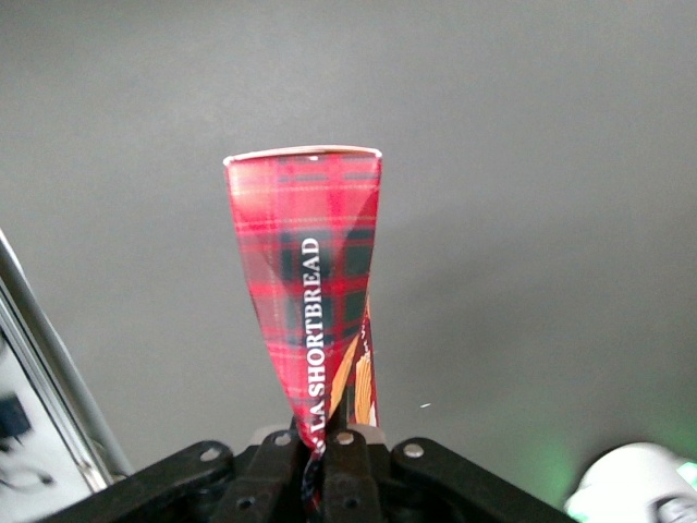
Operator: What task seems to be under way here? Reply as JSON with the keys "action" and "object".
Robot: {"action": "grasping and holding", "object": "red tartan package"}
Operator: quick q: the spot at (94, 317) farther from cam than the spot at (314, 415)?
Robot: Yes
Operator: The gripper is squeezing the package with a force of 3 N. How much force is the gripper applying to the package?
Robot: 3 N
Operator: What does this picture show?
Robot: A black gripper holds a red tartan shortbread package in front of a plain grey surface.
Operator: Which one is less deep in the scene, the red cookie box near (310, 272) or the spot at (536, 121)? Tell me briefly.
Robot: The red cookie box near (310, 272), I think.
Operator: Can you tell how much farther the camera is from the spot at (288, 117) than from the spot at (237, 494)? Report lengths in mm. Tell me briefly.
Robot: Around 424 mm, I think.
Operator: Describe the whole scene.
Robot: A red plaid package with white lettering is pinched in a dark gripper at the bottom centre, against a plain grey background. A metallic bar and a white area with a dark object are at the lower left. A rounded white object with a green glow near it sits at the lower right.
